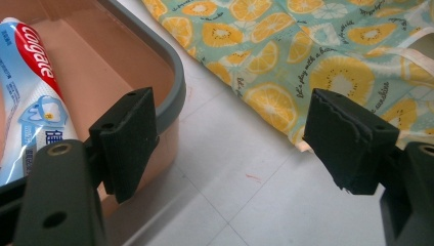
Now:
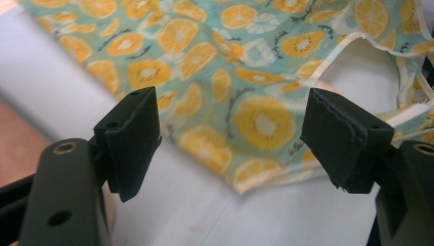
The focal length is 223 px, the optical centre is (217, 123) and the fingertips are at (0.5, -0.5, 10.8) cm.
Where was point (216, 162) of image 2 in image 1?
[281, 119]
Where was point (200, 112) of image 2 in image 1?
[272, 70]
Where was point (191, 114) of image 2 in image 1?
[264, 71]
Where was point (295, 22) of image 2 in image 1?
[362, 14]
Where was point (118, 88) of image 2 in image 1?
[190, 43]
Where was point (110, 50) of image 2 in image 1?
[185, 11]
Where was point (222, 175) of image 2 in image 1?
[285, 132]
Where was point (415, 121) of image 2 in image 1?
out of view
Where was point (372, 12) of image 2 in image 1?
out of view
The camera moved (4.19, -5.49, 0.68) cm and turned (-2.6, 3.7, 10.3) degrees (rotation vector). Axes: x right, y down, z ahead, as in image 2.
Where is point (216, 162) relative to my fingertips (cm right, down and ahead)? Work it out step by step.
In image 1: (281, 119)
Lens distortion: small
Corrected for the turn = (281, 119) rotated by (2.6, -3.7, -10.3) degrees = (263, 99)
Shift in y = 99 − 162 = -63 px
Pixels from centre = 99 − 123 = -24 px
Depth = (focal length × move down − pixels from centre × move ahead) / shift = (223 × (-5.49) − (-24) × 0.68) / (-63) = (-1224.27 − (-16.32)) / (-63) = -1207.95 / (-63) = 19.2 cm
Right of the camera = (x − centre x) × depth / focal length = (216 − 217) × 19.2 / 223 = -0.1 cm
Down from the camera = (y − centre y) × depth / focal length = (162 − 123) × 19.2 / 223 = 3.4 cm
Offset = (right, down, depth) − fingertips = (-0.1, 3.4, 19.2) − (0.5, -0.5, 10.8) = (-0.6, 3.9, 8.4) cm
Would closing now pinch that exact spot? no
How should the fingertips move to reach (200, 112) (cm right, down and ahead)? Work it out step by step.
In image 1: (272, 70)
Lens distortion: small
Corrected for the turn = (272, 70) rotated by (2.6, -3.7, -10.3) degrees = (246, 52)
Shift in y = 52 − 112 = -60 px
Pixels from centre = 52 − 123 = -71 px
Depth = (focal length × move down − pixels from centre × move ahead) / shift = (223 × (-5.49) − (-71) × 0.68) / (-60) = (-1224.27 − (-48.28)) / (-60) = -1175.99 / (-60) = 19.6 cm
Right of the camera = (x − centre x) × depth / focal length = (200 − 217) × 19.6 / 223 = -1.5 cm
Down from the camera = (y − centre y) × depth / focal length = (112 − 123) × 19.6 / 223 = -1.0 cm
Offset = (right, down, depth) − fingertips = (-1.5, -1.0, 19.6) − (0.5, -0.5, 10.8) = (-2.0, -0.5, 8.8) cm
Would closing now pinch that exact spot? no
